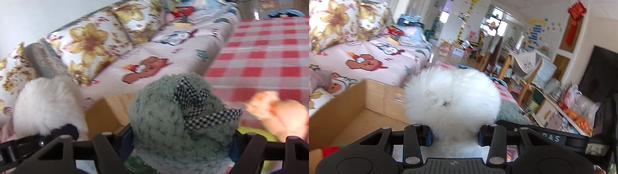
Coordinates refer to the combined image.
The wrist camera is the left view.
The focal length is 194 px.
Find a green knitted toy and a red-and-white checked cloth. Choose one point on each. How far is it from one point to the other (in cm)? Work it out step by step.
Green knitted toy: pixel (178, 128), depth ~ 10.5 cm
Red-and-white checked cloth: pixel (297, 56), depth ~ 48.3 cm
Gap across the image ~ 35.2 cm
Depth gap = 48.3 - 10.5 = 37.8 cm
Distance = sqrt(gap across the image**2 + depth gap**2) = sqrt(35.2**2 + 37.8**2) = 51.7 cm
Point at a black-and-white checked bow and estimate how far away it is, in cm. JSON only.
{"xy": [194, 102], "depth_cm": 11.8}
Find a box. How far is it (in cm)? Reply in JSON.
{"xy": [111, 107], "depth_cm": 43.9}
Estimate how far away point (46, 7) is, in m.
0.992
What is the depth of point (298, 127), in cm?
23.5
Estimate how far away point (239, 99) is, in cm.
41.0
